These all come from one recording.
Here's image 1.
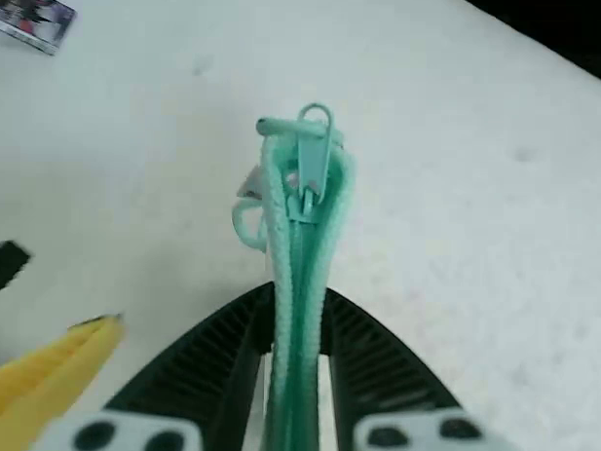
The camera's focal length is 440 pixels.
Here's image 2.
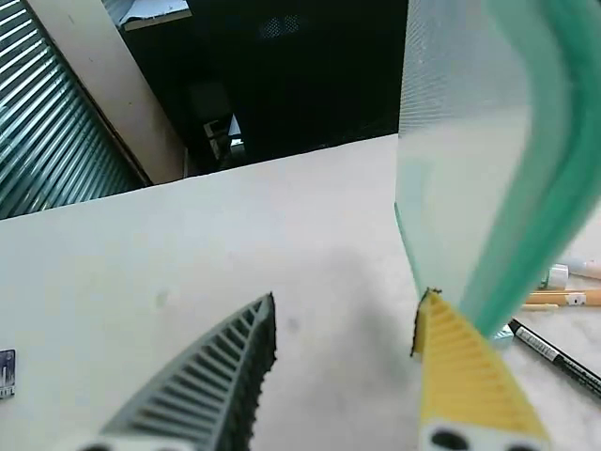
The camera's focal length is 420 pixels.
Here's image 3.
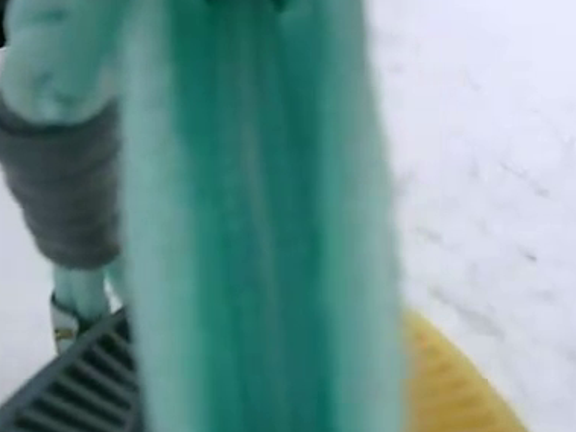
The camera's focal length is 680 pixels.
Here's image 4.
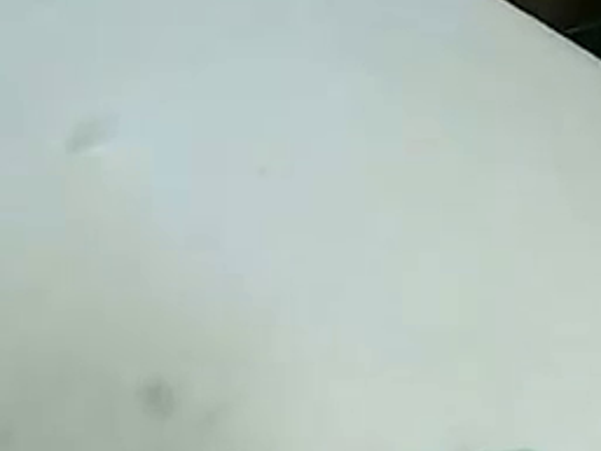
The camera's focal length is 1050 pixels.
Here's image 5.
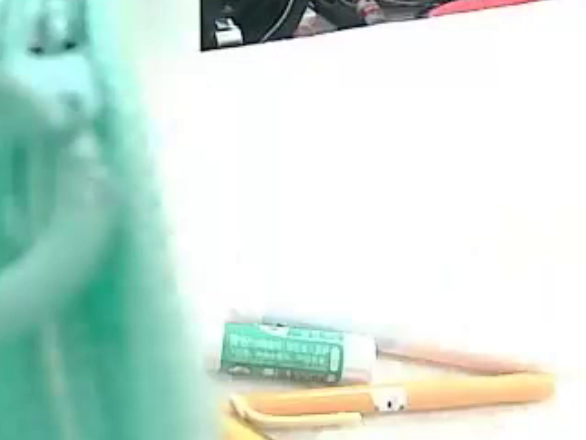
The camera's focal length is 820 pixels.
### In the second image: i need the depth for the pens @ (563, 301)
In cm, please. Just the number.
31.8

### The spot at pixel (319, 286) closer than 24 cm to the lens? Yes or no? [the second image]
no

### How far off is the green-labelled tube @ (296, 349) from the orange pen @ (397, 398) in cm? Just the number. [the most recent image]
4.2

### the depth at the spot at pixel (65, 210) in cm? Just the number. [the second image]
54.3

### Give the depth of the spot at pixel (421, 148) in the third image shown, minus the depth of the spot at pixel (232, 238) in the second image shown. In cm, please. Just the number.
-7.3

